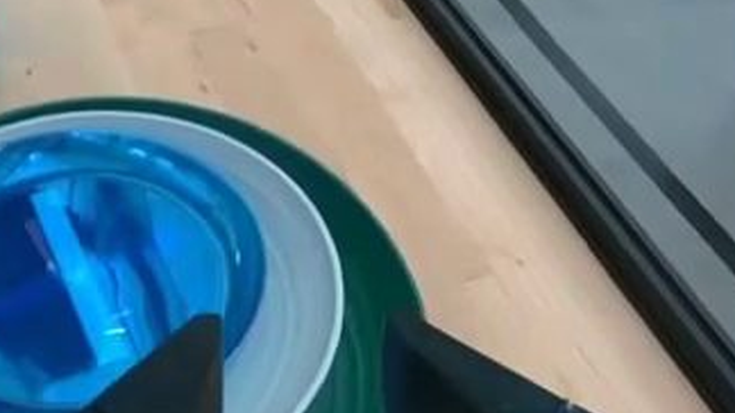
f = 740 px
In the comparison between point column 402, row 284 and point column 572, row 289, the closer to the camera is point column 402, row 284.
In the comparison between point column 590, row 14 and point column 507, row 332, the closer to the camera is point column 507, row 332.
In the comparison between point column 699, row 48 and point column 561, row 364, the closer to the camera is point column 561, row 364.
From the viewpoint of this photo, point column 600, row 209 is 17 inches away.
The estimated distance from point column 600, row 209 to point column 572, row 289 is 2 inches.
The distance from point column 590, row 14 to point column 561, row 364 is 83 inches.
